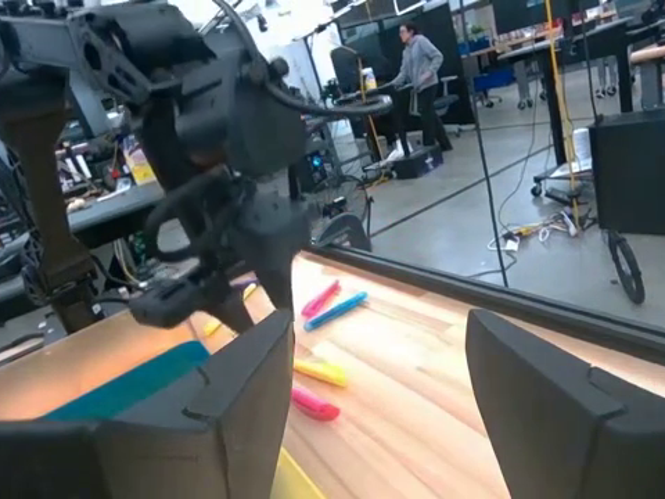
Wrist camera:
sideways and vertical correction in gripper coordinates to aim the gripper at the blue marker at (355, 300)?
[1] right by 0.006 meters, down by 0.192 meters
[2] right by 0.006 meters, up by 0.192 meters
1
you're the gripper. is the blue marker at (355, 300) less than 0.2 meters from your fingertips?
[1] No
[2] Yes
1
